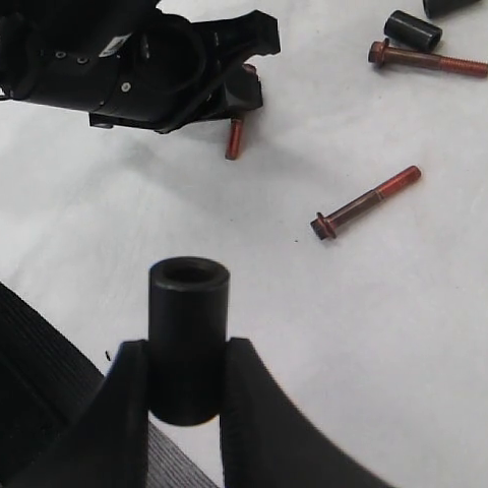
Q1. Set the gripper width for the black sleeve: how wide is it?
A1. 1.7cm

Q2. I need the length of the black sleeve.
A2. 3.7cm

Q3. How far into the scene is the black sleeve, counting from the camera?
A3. 10.2cm

